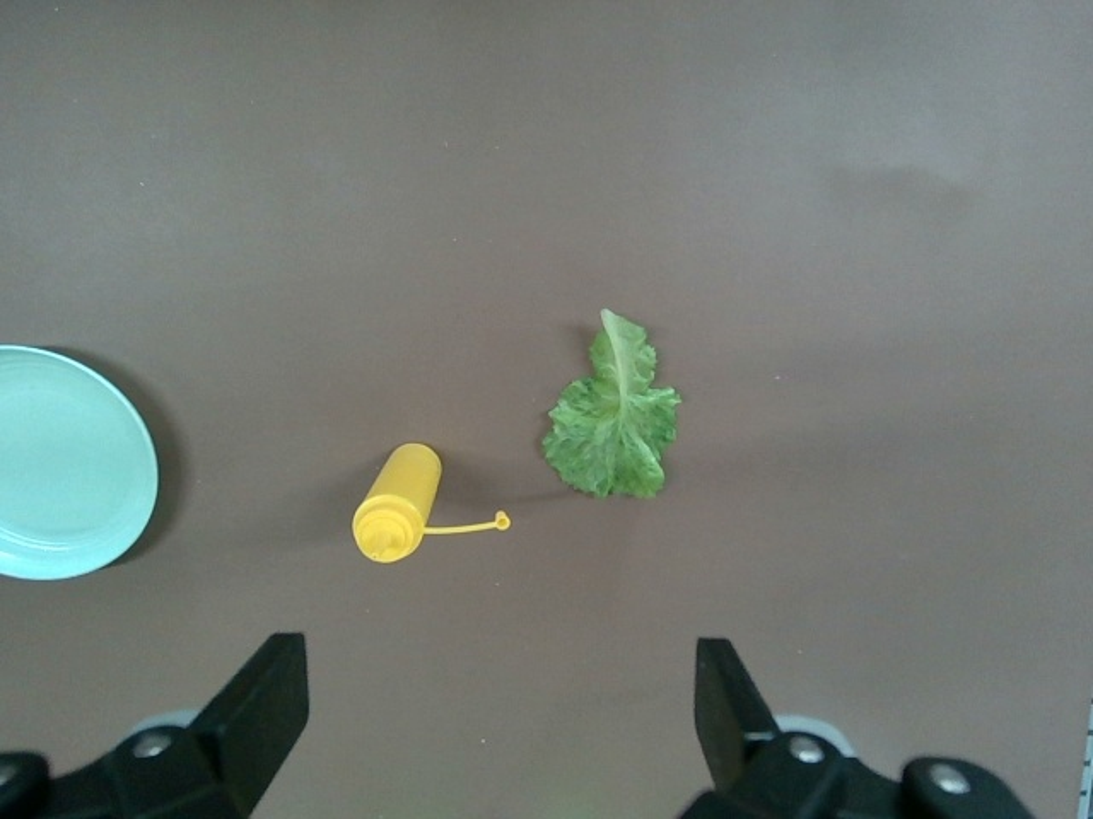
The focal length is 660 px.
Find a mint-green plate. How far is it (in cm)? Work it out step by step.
Pixel: (77, 453)
Opposite edges: (79, 364), (79, 574)
Apparent size = 574 − 364 = 210 px
Physical size ≈ 18.1 cm
Distance = focal length × physical size / apparent size = 660 × 18.1 / 210 = 56.9 cm
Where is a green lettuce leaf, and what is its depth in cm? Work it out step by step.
Pixel: (608, 439)
Opposite edges: (585, 491), (655, 350)
Apparent size = √((655 − 585)² + (491 − 350)²) = 157 px
Physical size ≈ 13.8 cm
Distance = focal length × physical size / apparent size = 660 × 13.8 / 157 = 58.0 cm
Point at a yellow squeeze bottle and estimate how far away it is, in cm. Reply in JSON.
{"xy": [393, 516], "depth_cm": 42.7}
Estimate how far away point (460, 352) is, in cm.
56.1
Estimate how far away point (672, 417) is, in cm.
58.5
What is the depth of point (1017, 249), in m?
0.58
